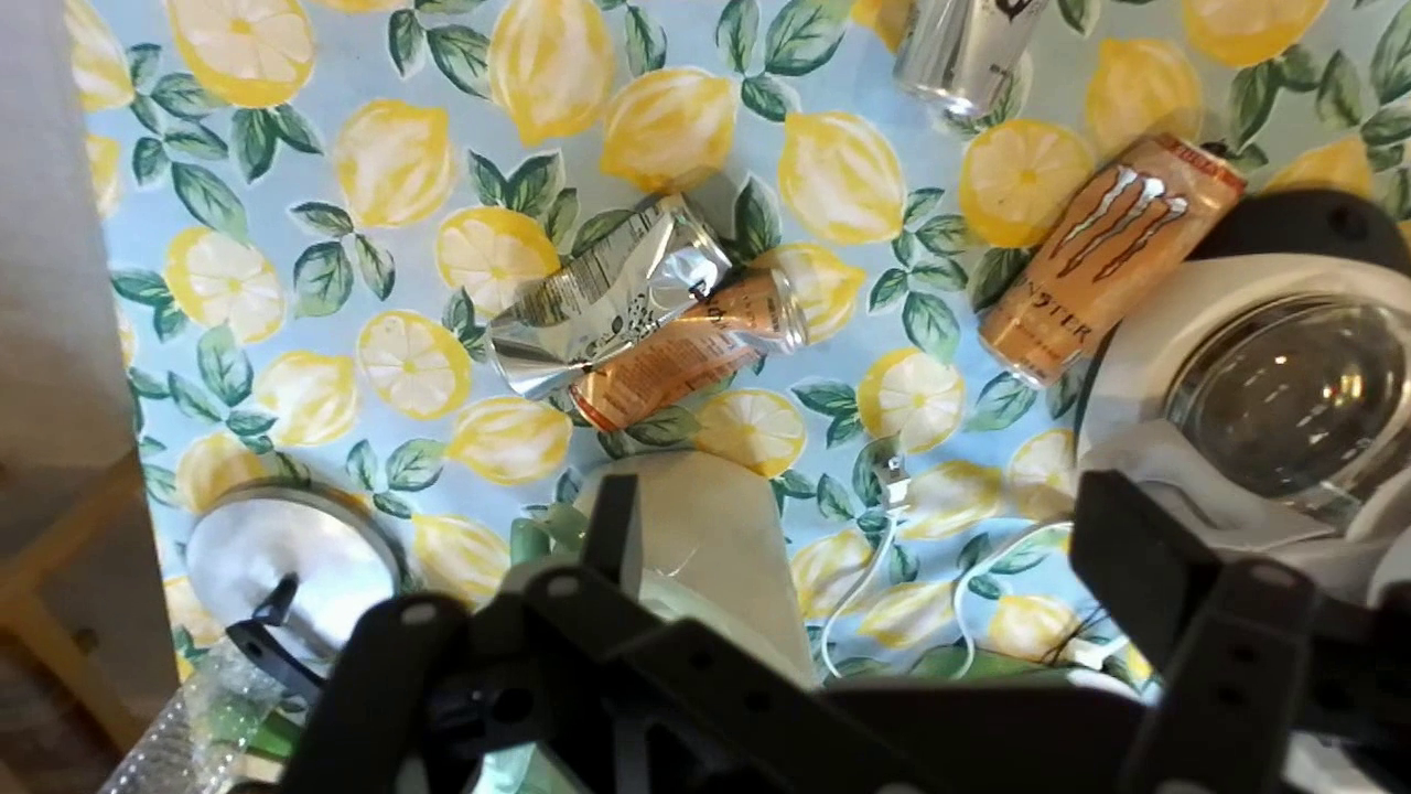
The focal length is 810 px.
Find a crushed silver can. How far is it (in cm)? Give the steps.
Pixel: (654, 268)
Edges: (504, 377), (708, 225)
Span in pixels = sqrt((708 - 504)^2 + (377 - 225)^2) = 254 px
Actual span ≈ 14.6 cm
Distance = focal length * actual span / span in pixels = 810 * 14.6 / 254 = 46.6 cm
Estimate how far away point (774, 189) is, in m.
0.486
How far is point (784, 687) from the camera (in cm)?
8.8
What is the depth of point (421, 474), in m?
0.587
